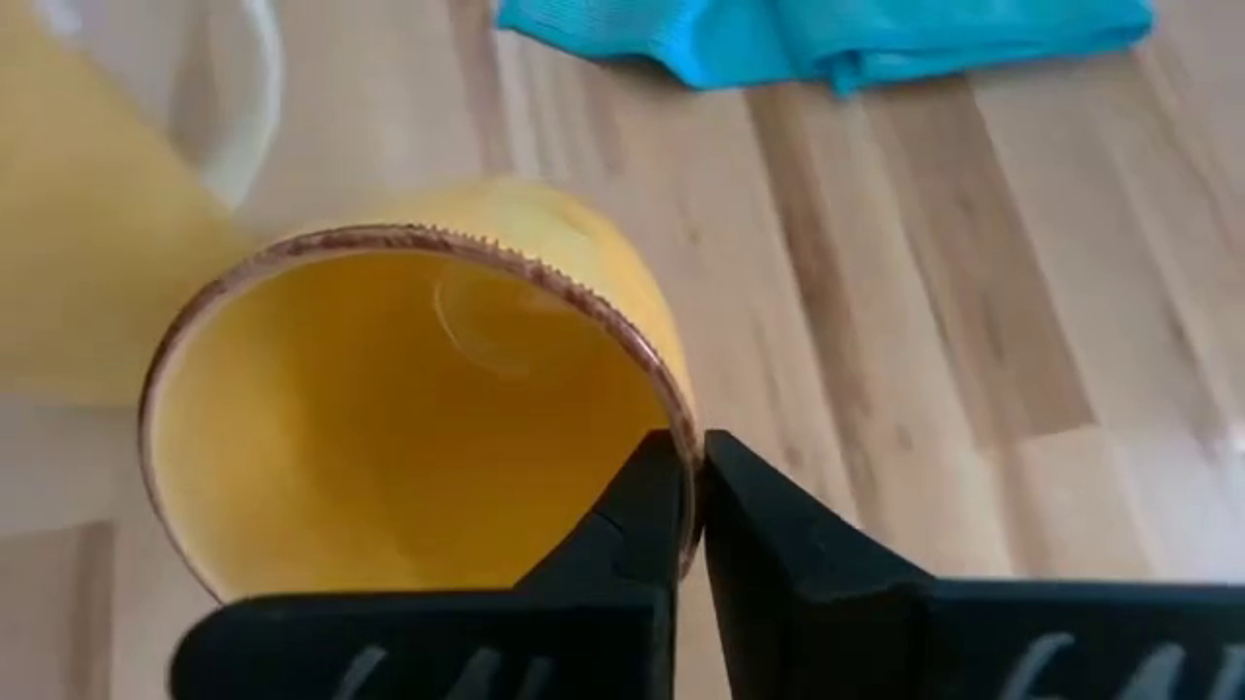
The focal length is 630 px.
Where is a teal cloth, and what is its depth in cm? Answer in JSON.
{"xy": [728, 41], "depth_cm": 23.1}
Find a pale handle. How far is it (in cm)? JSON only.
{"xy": [230, 166], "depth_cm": 21.6}
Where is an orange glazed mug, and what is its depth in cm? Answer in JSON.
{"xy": [417, 378], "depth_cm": 14.2}
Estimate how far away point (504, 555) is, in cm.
12.6
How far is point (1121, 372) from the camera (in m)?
0.211
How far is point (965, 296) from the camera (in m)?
0.215
